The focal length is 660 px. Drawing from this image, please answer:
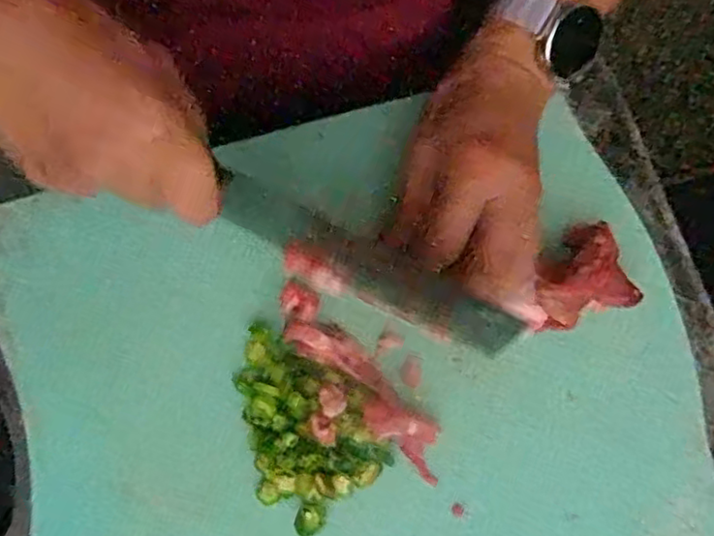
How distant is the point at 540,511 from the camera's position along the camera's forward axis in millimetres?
345

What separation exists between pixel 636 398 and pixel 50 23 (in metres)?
0.33

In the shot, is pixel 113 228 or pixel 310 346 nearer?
pixel 310 346

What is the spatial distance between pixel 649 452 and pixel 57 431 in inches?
12.75

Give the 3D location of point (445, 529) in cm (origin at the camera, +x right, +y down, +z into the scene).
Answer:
(4.6, 13.7, 34.3)

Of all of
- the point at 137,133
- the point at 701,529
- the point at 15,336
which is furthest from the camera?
the point at 15,336

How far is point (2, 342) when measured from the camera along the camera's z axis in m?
0.38

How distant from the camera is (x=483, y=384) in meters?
0.36

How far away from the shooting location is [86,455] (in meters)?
0.37

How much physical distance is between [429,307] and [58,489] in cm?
22.8

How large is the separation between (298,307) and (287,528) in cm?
11.9

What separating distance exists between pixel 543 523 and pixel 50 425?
27.6cm

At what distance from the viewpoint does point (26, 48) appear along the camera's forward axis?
0.829 ft

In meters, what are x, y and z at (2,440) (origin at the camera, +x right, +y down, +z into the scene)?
(-0.201, 0.098, 0.370)

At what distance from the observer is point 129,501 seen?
360 mm

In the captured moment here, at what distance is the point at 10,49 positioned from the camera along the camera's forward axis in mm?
251

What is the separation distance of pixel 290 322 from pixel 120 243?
4.70 inches

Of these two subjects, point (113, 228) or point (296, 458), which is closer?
point (296, 458)

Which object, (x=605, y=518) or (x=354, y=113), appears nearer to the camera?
(x=605, y=518)

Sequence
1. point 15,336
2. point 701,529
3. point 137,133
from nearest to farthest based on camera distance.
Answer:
point 137,133, point 701,529, point 15,336

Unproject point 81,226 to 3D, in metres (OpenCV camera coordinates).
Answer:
(-0.167, -0.025, 0.397)

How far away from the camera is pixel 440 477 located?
0.35m

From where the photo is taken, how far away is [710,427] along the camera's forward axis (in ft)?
1.13
